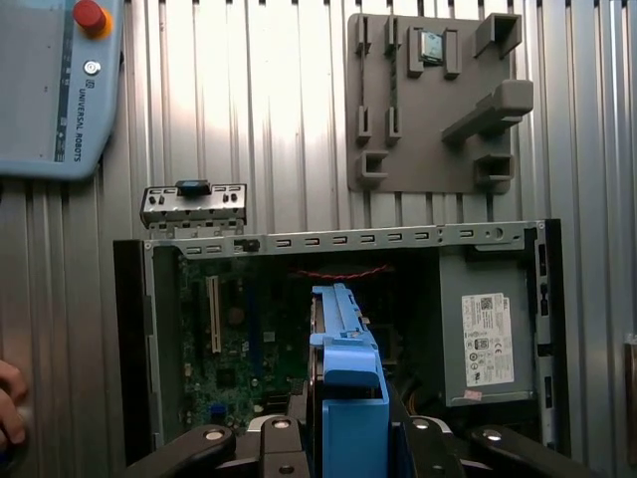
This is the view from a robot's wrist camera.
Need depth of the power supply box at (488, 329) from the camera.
13.2 inches
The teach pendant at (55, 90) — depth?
16.8 inches
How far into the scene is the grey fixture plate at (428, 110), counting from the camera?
19.1 inches
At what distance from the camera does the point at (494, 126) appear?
18.7 inches
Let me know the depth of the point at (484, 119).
15.8 inches
